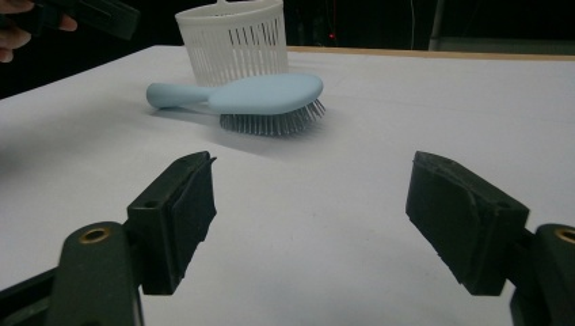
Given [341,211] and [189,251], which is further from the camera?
[341,211]

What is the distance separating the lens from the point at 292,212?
19.5 cm

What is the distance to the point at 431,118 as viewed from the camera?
269 mm

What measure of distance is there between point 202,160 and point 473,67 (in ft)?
1.274

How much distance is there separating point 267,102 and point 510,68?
0.299m

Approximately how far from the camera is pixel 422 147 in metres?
0.236

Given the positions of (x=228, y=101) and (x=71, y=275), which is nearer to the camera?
(x=71, y=275)

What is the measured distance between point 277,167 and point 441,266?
0.133m

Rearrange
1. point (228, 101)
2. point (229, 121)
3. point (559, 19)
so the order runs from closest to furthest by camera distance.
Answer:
1. point (228, 101)
2. point (229, 121)
3. point (559, 19)

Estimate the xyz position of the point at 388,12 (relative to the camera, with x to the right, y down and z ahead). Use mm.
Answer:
(542, -800, 1550)

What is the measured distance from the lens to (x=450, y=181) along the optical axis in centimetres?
8.2

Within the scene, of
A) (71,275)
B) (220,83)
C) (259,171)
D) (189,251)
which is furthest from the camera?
(220,83)

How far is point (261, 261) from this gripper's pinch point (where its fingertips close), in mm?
76

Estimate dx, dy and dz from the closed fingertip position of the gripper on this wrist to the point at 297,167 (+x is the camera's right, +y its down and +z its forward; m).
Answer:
(0.000, -0.005, 0.122)

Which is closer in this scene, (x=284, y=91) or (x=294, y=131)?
(x=284, y=91)

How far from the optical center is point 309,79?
25.7cm

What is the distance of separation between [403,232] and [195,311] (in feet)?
0.397

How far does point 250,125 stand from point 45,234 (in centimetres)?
17.8

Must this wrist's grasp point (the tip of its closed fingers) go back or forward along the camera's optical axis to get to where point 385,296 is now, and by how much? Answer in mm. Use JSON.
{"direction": "forward", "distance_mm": 30}

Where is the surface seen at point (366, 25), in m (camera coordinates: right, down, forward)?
(0.462, -0.795, 1.679)

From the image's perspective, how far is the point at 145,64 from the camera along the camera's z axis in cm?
55.0

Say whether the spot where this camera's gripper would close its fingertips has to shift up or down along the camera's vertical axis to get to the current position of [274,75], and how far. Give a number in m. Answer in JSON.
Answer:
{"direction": "up", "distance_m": 0.093}

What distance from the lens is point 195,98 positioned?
1.048 ft

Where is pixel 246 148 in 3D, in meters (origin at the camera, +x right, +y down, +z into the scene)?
(-0.036, -0.014, 0.266)

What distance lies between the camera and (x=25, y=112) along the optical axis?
0.415 metres

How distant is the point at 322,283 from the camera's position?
152 millimetres

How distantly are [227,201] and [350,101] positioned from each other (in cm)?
18.2
